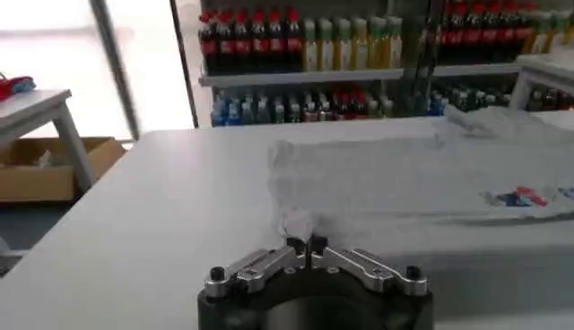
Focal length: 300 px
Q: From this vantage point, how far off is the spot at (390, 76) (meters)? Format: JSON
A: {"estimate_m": 1.29}
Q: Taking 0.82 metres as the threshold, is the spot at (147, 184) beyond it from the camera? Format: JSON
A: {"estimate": false}
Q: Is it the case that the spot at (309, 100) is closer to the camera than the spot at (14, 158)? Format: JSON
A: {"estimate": true}
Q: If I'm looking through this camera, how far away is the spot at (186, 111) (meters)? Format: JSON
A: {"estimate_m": 2.01}
